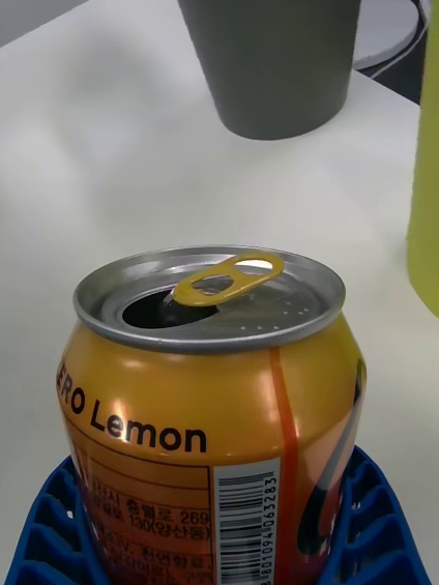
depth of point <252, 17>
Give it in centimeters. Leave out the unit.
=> 36.2
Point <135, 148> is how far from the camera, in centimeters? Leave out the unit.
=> 54.0
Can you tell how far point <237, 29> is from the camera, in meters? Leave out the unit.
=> 0.376
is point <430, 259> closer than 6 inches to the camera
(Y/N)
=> N
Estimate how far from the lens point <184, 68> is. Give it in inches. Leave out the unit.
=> 24.6
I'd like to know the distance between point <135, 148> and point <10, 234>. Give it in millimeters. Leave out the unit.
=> 191
